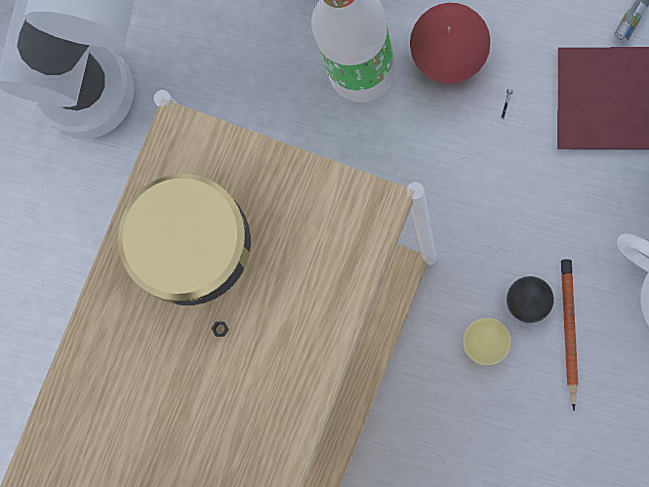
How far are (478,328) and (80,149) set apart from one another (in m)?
0.400

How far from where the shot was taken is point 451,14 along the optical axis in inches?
47.15

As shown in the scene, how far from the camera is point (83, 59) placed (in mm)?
1155

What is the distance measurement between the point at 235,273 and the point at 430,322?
1.104 ft

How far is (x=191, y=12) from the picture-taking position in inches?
50.73

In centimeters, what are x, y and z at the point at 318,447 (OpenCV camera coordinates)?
(-0.5, 17.4, 119.5)

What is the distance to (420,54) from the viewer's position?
47.47 inches

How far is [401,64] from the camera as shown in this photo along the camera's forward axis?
1.259m

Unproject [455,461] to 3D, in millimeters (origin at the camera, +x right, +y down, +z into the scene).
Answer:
(112, 186, 1196)

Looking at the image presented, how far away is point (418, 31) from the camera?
1206mm

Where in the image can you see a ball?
(530, 299)

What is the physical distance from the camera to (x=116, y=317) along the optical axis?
94.7 cm

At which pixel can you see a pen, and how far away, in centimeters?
[569,329], 119.5 centimeters

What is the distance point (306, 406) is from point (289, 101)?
415mm

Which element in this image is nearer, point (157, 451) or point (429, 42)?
point (157, 451)

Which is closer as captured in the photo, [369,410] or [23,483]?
[23,483]

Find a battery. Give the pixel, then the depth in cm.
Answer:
(631, 18), 122.9 cm

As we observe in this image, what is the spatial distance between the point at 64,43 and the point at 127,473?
12.45 inches

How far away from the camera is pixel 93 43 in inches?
37.53
